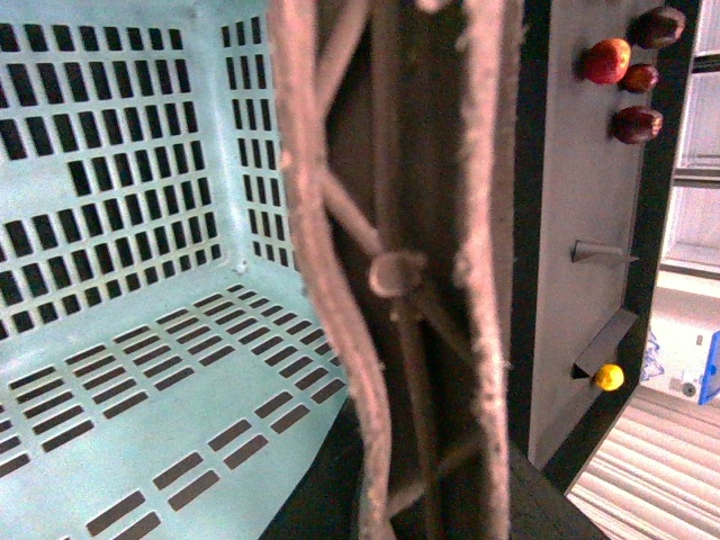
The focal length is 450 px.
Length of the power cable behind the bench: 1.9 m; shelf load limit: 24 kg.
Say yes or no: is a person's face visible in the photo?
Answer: No, there is no face in view.
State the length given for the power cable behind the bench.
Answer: 1.9 m
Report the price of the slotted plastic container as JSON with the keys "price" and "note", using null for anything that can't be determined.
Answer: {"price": null, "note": "The price can't be told from the photo."}
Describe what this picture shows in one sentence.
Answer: A blurry brown framework with crossing bars fills the middle of the view, with a pale slotted plastic basket on the left and a dark grey surface with small red and yellow items on the right.
I'd like the distance from the camera to the basket wall seen at (136, 169). Answer in cm. Number only.
Answer: 28.9
Hey, which is nearer the camera, the point at (123, 271) or the point at (285, 407)?
Answer: point at (285, 407)
